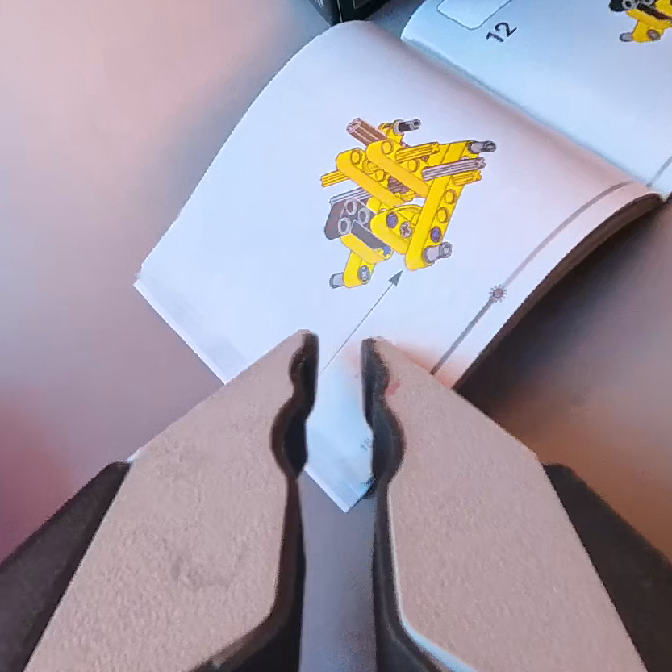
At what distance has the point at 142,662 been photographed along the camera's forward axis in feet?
0.212

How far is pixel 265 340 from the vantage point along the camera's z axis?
0.586 ft

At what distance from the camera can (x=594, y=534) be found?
0.081 m

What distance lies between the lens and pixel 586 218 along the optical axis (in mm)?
157

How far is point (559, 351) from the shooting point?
0.167 m

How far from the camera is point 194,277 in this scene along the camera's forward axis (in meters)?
0.195

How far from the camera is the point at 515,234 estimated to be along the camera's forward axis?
0.522ft
